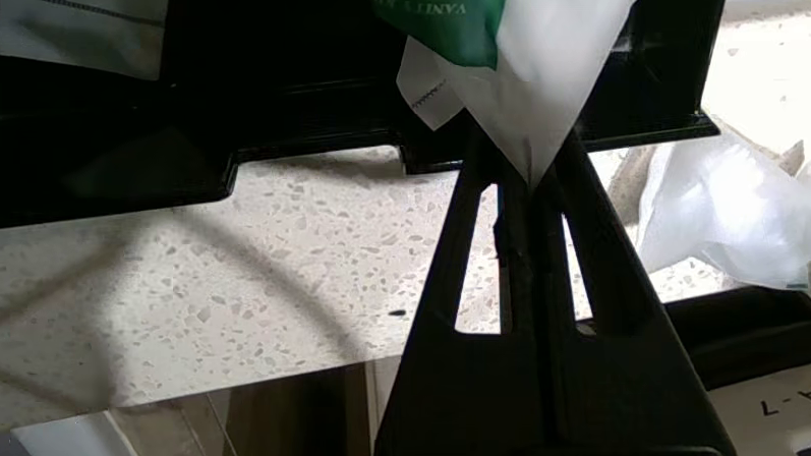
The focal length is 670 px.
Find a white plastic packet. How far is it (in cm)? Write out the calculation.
Location: (739, 204)
Edges: (729, 275), (746, 141)
Apparent size = sqrt((746 - 729)^2 + (275 - 141)^2) = 135 px
True size: about 4.8 cm
Distance from the camera = focal length * true size / apparent size = 670 * 4.8 / 135 = 23.8 cm
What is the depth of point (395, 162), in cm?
22.0
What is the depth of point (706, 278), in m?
0.277
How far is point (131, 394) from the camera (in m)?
0.256
